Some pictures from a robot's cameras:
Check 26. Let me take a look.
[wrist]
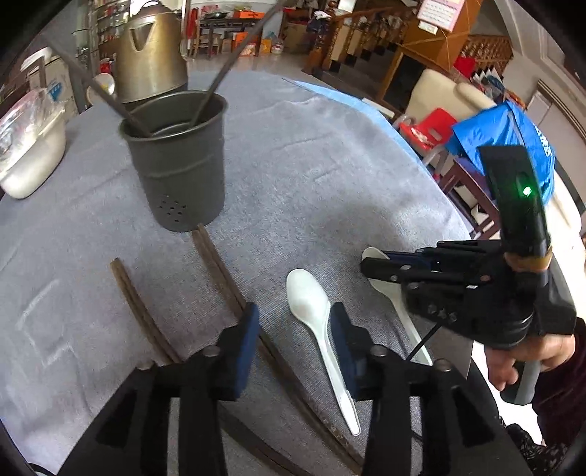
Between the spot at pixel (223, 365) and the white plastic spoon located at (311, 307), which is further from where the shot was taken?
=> Looks like the white plastic spoon located at (311, 307).
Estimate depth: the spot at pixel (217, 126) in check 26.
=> Maybe 13.7 centimetres.
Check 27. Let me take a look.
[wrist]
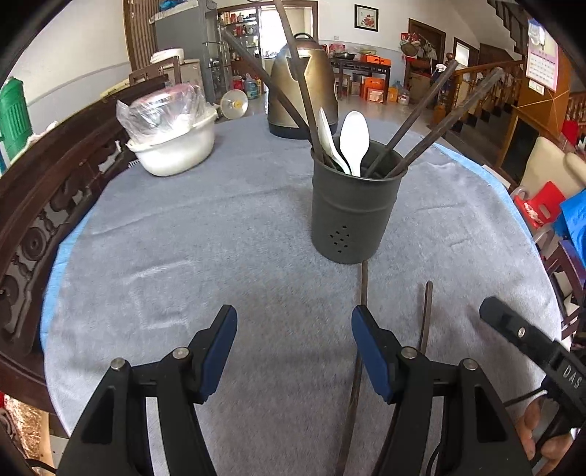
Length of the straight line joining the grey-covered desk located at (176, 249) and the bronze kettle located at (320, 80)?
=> I get 38.3 centimetres.
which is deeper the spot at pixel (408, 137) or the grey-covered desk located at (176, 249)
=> It's the spot at pixel (408, 137).
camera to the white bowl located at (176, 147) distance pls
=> I'd estimate 30.3 centimetres.
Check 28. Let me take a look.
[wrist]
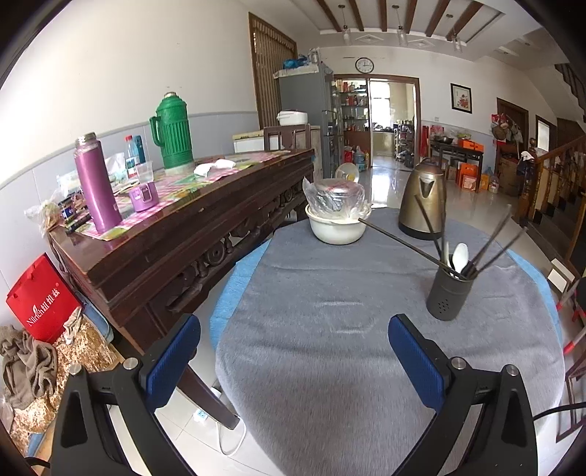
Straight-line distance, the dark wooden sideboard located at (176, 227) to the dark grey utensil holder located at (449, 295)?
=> It comes to 49.5 centimetres.
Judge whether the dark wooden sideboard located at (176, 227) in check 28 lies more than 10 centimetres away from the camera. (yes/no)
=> yes
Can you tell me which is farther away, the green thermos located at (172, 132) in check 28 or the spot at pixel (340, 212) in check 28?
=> I'd go with the green thermos located at (172, 132) in check 28.
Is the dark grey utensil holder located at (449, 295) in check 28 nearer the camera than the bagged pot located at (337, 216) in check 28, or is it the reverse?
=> Pretty sure it's the dark grey utensil holder.
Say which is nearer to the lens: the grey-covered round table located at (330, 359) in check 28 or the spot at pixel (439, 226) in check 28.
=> Going with the grey-covered round table located at (330, 359) in check 28.
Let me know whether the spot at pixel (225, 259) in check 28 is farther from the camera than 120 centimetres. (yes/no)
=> no
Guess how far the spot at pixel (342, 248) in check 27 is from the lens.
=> The camera is 20.1 centimetres from the spot at pixel (342, 248) in check 27.
